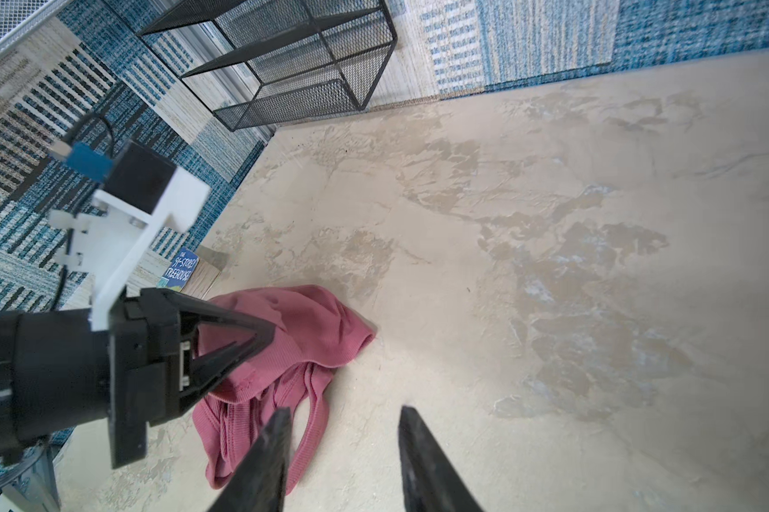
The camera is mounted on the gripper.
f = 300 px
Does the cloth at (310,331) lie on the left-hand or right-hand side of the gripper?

left

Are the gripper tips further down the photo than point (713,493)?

no

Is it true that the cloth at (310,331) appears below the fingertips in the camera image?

no

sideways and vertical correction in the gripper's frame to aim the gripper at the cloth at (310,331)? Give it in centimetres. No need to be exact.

left by 3 cm and down by 10 cm

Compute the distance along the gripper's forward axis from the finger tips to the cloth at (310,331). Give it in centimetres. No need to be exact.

16 cm

